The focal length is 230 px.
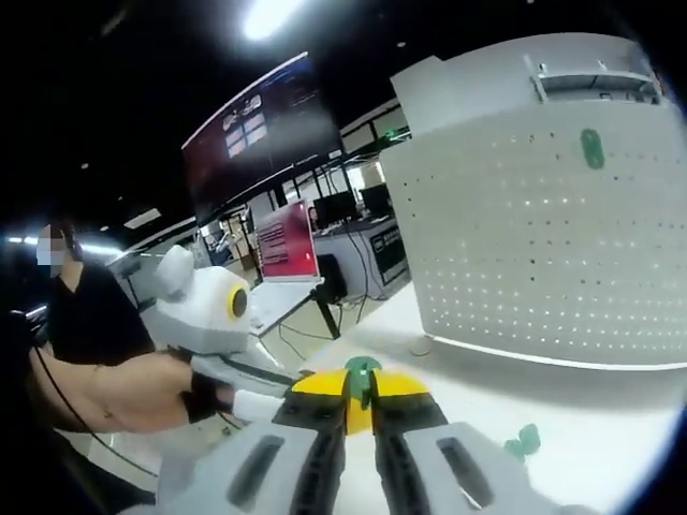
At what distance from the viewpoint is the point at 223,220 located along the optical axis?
4.220 metres

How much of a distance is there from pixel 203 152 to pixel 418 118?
2.634 metres

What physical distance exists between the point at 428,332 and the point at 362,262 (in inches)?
81.89

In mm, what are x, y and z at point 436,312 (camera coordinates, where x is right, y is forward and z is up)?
(148, 399, -92)

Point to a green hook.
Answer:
(590,147)

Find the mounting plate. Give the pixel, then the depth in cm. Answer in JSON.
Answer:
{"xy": [537, 225], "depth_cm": 21.2}

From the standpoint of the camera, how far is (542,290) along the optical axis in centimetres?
23.1

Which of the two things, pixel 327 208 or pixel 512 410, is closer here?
pixel 512 410

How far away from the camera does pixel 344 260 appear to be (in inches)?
103.26

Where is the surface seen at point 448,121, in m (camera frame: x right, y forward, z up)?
(1.080, 2.150, 1.678)

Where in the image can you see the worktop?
(601,418)

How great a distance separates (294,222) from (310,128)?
0.285 meters

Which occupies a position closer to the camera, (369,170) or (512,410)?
(512,410)

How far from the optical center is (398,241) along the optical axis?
2612mm

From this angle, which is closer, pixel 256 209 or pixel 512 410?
pixel 512 410

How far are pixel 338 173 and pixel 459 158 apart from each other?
15.851ft

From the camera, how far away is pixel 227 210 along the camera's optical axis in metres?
0.644

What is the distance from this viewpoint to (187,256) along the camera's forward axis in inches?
5.07

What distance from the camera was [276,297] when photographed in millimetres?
647

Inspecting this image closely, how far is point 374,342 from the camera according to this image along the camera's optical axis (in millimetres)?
492
